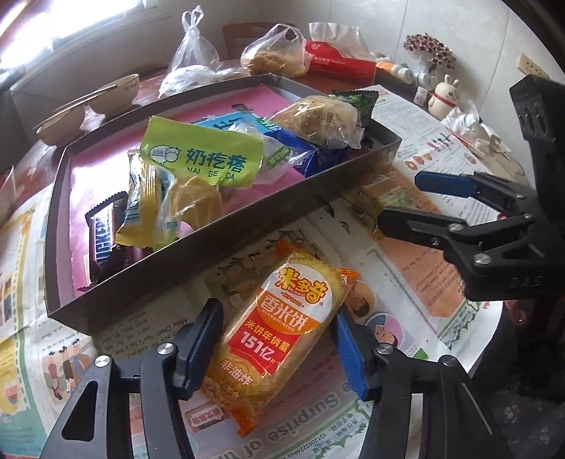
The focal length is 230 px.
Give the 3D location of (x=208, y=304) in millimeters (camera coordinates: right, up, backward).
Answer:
(-36, -36, -102)

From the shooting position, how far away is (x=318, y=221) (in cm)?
16.8

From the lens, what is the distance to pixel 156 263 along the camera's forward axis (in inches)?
3.92

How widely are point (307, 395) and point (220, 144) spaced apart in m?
0.154

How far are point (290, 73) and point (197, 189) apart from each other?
42.2cm

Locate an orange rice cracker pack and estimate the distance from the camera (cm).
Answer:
(283, 332), 9.4 cm

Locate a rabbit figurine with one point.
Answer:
(444, 96)

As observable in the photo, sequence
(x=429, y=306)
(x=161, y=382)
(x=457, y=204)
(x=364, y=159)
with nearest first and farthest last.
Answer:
(x=161, y=382) → (x=429, y=306) → (x=364, y=159) → (x=457, y=204)

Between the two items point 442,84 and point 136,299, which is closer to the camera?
point 136,299

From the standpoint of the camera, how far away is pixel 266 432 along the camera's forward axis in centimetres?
8.1

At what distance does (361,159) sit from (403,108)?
308 mm

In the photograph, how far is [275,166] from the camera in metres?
0.156

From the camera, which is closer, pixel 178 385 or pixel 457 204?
pixel 178 385

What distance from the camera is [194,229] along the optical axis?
11.9 cm

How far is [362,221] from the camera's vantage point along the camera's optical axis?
171 millimetres

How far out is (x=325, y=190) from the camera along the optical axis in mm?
160

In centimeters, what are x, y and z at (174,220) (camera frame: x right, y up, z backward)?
(-6.0, 0.6, -11.8)

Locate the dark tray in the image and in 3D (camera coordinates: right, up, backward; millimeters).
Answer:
(208,247), at (-40, -9, -119)

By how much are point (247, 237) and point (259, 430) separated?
0.367 ft

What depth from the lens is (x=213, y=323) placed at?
0.304 ft
